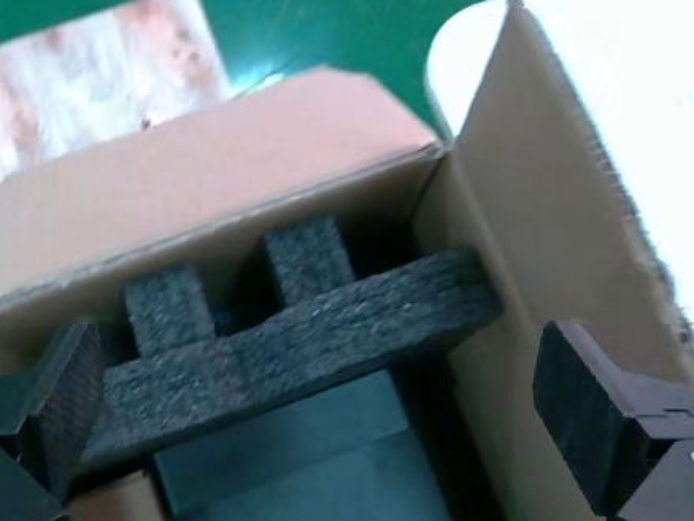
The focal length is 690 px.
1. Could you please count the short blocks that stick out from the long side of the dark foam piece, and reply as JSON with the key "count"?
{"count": 2}
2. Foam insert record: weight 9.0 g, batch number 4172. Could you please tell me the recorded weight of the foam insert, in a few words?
It is 9.0 g.
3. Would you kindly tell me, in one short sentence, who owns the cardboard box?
I'm sorry, but the photo can't tell me who owns the cardboard box.
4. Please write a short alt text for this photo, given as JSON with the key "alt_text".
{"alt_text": "An open cardboard box holding a dark foam insert and a smooth dark object, on a green surface."}
5. dist the point at (221,509) to the big box at (494,237)?
20.2 centimetres
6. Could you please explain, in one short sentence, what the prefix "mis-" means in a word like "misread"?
The prefix "mis-" means wrongly or badly.
